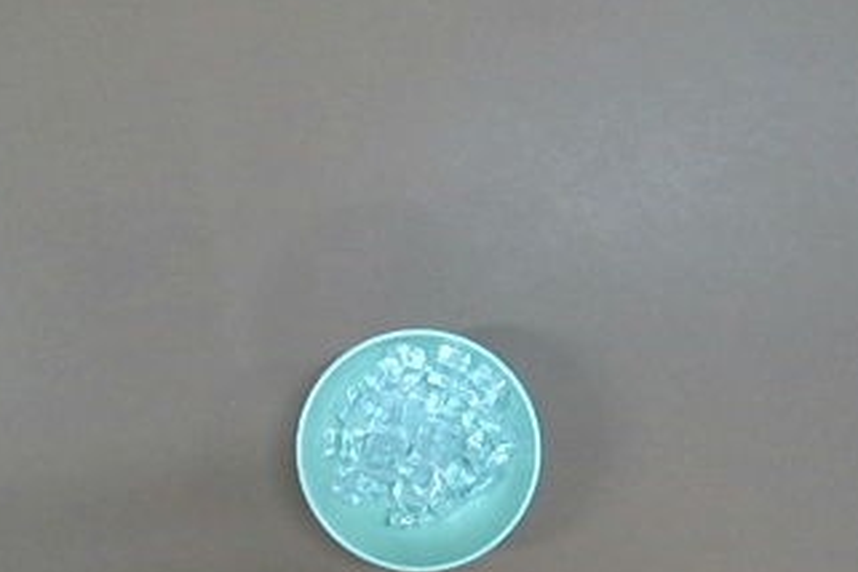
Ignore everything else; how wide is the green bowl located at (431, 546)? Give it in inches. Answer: Looks like 5.3 inches.
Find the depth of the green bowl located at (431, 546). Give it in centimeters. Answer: 59.2 centimeters or so.
